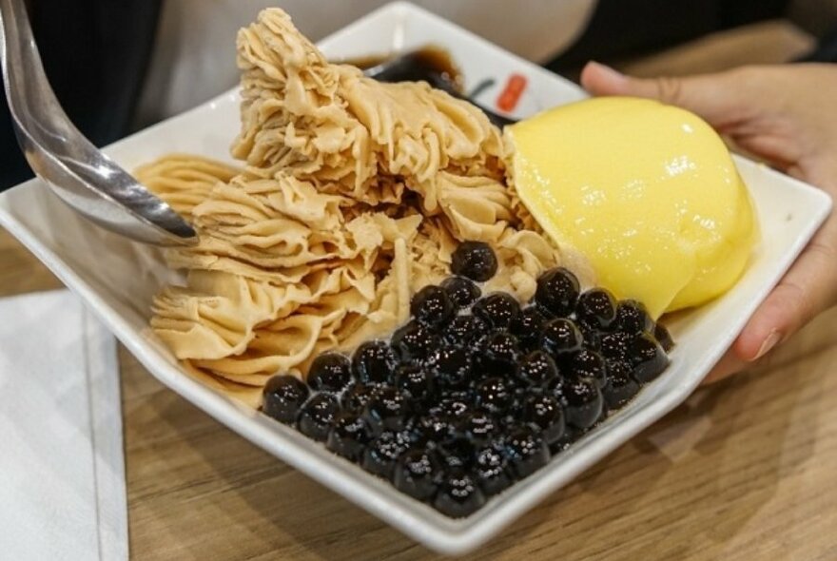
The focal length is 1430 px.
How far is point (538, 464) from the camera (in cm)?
32.8
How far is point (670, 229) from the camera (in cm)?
37.6
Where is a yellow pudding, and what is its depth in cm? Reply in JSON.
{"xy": [637, 198], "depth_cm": 37.7}
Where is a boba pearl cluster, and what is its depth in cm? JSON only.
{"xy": [476, 384], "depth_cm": 34.1}
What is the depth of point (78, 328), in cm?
41.1
